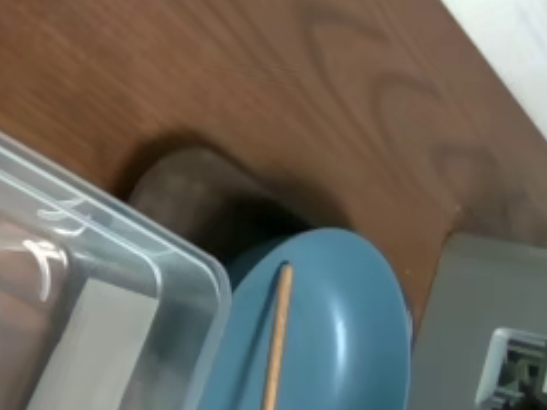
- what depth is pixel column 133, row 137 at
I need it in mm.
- roughly 369 millimetres
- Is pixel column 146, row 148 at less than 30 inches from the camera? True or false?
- true
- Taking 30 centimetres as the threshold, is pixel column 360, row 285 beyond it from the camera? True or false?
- true
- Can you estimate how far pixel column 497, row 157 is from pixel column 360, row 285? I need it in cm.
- roughly 28.2 centimetres
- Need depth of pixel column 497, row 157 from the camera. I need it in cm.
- roughly 68.5 centimetres
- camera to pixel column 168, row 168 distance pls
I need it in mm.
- roughly 378 millimetres
